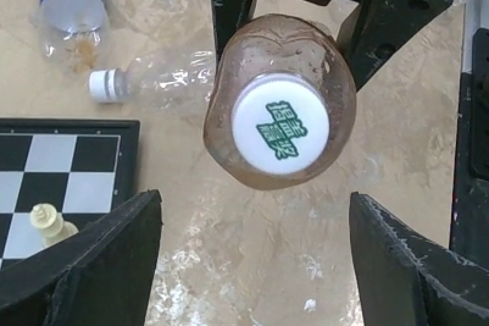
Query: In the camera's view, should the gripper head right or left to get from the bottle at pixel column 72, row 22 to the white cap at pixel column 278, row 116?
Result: Right.
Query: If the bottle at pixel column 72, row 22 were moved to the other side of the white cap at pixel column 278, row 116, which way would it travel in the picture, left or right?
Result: Right.
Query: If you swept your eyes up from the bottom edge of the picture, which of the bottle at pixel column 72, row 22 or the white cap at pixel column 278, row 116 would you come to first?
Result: The white cap.
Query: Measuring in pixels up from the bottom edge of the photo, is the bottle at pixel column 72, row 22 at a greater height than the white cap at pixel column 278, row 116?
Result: Yes.
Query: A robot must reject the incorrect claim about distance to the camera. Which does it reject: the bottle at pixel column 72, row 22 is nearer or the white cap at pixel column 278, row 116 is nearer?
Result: The bottle is nearer.
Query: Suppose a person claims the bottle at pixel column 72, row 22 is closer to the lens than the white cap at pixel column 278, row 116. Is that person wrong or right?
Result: Wrong.
